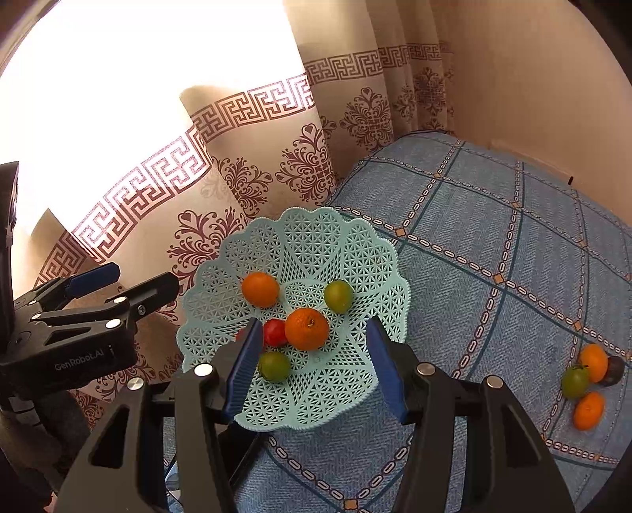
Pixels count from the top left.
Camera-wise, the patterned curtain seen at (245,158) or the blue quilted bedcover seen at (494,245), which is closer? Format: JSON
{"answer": "blue quilted bedcover"}
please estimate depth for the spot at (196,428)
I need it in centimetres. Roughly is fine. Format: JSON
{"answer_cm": 5}
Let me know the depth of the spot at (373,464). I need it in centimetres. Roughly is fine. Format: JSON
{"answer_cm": 14}
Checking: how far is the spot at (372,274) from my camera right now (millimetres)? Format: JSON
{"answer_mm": 223}
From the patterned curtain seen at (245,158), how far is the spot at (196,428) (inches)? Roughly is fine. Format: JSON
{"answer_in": 14}
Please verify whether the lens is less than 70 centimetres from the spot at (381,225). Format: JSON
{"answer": true}
